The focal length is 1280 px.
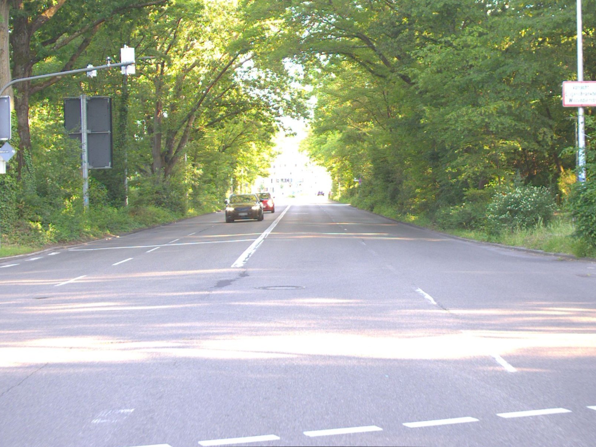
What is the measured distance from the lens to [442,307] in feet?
54.2

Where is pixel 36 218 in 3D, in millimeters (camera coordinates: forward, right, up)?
(40599, -8297, 142)

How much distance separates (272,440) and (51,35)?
4330cm

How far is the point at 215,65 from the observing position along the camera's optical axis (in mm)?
77322

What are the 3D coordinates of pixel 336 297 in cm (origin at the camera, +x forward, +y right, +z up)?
(1815, 55, -104)

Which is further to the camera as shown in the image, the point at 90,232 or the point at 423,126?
the point at 423,126

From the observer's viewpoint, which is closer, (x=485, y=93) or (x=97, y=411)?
(x=97, y=411)

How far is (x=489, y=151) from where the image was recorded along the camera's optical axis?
50.9m

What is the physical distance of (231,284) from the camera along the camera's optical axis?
2088 centimetres

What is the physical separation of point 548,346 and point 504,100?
95.4ft

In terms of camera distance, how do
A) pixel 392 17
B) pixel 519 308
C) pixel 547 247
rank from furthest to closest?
1. pixel 392 17
2. pixel 547 247
3. pixel 519 308

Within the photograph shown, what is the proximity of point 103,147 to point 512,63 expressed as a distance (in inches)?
786

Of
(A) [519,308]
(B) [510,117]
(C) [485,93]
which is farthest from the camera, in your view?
(C) [485,93]

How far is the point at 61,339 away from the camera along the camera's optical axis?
14.0 m

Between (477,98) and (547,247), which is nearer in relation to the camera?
(547,247)

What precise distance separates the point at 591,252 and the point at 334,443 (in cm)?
2075

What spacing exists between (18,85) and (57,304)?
1930 centimetres

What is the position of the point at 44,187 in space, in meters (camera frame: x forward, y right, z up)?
(44.14, -8.73, 1.24)

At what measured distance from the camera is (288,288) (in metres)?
19.9

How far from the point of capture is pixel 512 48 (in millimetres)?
43718

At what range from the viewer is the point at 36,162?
4415 cm

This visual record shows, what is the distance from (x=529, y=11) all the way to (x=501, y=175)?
20.3 feet

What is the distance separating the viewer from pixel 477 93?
42840 millimetres
